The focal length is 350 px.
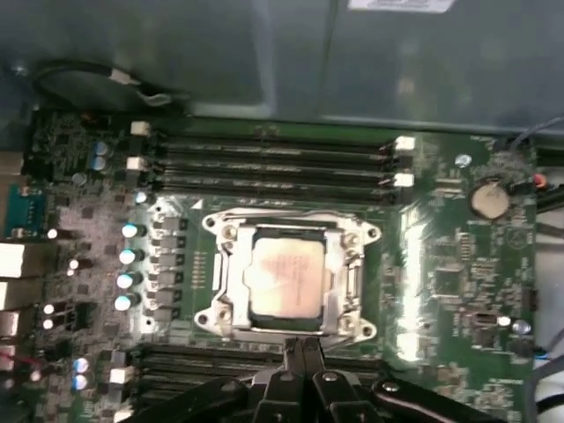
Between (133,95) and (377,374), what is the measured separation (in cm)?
20.3

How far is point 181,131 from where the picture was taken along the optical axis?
0.685ft

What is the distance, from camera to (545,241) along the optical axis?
0.709 ft

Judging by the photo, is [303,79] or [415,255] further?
[415,255]

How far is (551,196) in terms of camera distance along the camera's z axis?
0.21 meters

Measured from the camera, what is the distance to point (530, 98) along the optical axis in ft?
0.53

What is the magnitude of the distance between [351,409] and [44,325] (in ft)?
0.59

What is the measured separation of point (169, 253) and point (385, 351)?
13.5 cm

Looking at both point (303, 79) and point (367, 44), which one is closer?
point (367, 44)

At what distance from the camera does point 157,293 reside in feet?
0.64

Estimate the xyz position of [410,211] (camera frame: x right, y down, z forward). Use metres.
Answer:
(0.076, -0.002, 0.204)

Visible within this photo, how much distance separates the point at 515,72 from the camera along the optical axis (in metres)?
0.14

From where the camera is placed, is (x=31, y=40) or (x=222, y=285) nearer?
(x=31, y=40)

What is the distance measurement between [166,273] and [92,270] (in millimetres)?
47

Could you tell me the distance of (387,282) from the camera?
0.660 feet

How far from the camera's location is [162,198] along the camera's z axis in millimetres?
207

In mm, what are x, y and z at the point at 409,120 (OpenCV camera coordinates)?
(74, -54, 199)

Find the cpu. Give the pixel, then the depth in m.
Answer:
(284, 280), 0.194 m
